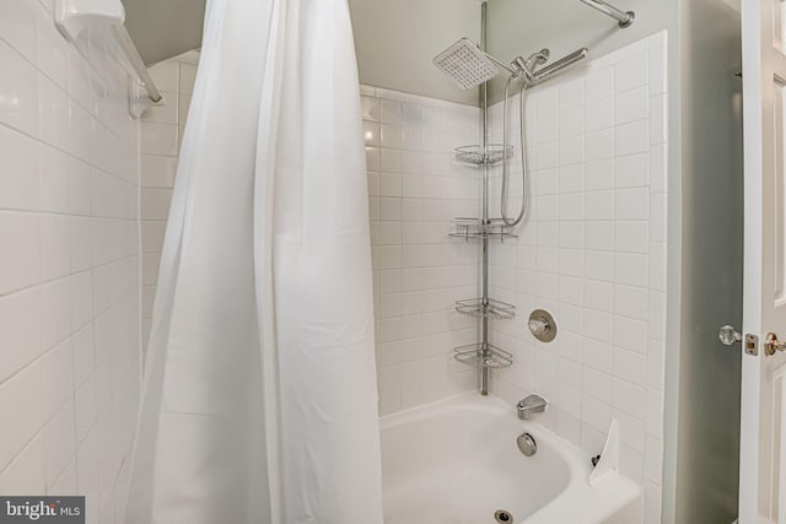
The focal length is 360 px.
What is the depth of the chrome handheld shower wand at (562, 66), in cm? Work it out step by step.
Edge pixels: (531, 80), (588, 51)
Actual size ≈ 23.4 cm
Size in pixels = √((588 - 531)² + (80 - 51)²) = 64 px
Depth = focal length × actual size / size in pixels = 360 × 23.4 / 64 = 131.6 cm
